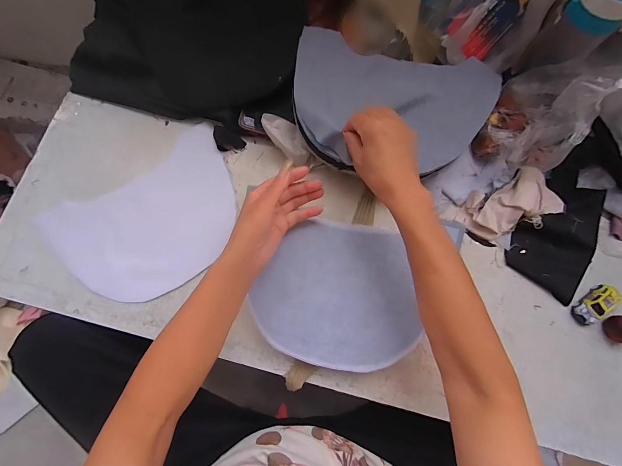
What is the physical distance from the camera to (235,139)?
0.481 metres

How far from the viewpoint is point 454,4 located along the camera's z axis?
1.499 ft

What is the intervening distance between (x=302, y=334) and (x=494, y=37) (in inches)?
21.05

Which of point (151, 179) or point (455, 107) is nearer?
point (455, 107)

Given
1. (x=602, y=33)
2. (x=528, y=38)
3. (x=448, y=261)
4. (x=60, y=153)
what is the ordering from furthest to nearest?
(x=60, y=153)
(x=528, y=38)
(x=602, y=33)
(x=448, y=261)

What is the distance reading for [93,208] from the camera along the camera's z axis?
455 millimetres

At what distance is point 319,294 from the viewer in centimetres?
39.1

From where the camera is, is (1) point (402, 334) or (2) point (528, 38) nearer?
(1) point (402, 334)

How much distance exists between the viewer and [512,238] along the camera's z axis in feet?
1.462

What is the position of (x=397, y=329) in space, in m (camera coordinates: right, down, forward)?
(0.107, 0.119, 0.378)

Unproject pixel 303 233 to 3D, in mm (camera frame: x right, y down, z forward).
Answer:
(-10, 0, 409)

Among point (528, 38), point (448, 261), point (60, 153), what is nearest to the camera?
point (448, 261)

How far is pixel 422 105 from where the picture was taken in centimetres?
40.9

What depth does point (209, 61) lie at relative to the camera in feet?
1.591

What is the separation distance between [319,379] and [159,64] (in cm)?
52.6

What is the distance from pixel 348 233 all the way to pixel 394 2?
0.335 m

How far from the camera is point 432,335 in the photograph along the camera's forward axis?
0.313m

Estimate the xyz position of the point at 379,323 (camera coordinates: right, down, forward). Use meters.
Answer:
(0.084, 0.112, 0.379)

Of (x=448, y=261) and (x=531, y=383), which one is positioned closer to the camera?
(x=448, y=261)

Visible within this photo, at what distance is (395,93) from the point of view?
411 mm

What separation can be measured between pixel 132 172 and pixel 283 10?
1.175 feet

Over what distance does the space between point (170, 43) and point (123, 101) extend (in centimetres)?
11.9

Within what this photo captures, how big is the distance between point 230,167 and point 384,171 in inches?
10.03
